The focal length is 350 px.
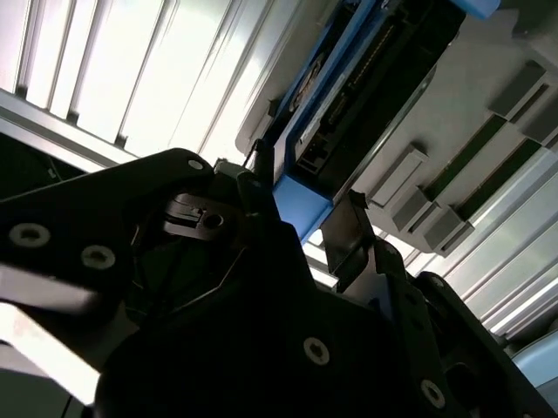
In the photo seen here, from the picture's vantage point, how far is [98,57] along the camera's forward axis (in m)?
0.248

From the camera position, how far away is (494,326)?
14.57 inches

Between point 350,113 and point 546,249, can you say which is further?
point 546,249

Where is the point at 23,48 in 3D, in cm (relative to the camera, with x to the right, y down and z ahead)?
(-18.3, -11.4, 24.5)

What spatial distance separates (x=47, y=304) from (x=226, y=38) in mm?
225

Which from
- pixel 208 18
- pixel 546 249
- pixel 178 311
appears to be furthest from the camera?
pixel 546 249

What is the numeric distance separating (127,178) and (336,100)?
0.069m

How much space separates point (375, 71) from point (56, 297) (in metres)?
0.104

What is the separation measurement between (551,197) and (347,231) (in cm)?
26.6

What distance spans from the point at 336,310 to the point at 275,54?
0.688 feet

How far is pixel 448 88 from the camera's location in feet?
0.804

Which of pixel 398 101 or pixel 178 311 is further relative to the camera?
pixel 398 101

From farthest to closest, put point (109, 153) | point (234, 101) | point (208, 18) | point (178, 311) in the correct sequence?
point (109, 153) > point (234, 101) > point (208, 18) > point (178, 311)

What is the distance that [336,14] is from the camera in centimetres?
19.7

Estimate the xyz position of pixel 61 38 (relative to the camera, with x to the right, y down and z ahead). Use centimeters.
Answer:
(-15.3, -12.0, 24.2)

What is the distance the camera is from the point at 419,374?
0.069 m

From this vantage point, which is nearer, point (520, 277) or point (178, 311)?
point (178, 311)

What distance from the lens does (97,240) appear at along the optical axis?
6.8 cm

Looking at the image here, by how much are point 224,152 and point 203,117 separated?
33mm

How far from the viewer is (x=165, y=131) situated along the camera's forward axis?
0.274 metres

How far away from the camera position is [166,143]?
0.279 metres

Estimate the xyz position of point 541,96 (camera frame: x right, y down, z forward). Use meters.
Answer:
(0.188, -0.079, 0.242)

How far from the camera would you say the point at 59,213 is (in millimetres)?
70
